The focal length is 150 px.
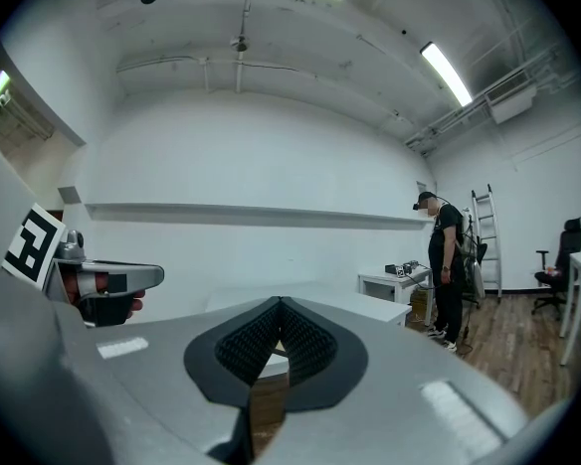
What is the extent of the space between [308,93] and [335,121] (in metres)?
0.517

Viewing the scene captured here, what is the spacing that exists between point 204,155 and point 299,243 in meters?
1.259

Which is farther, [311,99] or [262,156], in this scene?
[311,99]

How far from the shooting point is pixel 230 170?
1248mm

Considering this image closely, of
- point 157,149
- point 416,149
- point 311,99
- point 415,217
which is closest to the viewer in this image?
point 157,149

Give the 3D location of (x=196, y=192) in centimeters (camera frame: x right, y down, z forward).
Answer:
(-81.4, -34.8, 114.0)

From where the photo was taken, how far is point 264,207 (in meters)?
1.286

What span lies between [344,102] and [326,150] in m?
0.880

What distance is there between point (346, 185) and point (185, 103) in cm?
211.4

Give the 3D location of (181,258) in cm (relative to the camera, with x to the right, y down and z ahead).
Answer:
(-95.2, 23.7, 112.7)

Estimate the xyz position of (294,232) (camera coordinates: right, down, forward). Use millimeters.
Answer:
(44, -5, 1455)

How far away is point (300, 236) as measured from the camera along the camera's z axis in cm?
146.5

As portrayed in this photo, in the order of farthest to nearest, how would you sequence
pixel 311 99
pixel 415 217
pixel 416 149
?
pixel 416 149 → pixel 415 217 → pixel 311 99

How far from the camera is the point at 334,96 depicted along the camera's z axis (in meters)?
1.525

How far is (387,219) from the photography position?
71.43 inches

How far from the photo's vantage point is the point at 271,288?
3.925ft

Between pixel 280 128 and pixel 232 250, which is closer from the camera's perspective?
pixel 232 250

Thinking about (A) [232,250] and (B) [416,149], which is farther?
(B) [416,149]

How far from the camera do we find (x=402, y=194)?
1.904 metres

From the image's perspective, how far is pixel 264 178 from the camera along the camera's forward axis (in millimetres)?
1328

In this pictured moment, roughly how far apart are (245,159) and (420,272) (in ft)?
6.820

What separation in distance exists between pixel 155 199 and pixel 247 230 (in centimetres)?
88.9

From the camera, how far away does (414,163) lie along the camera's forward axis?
2168mm
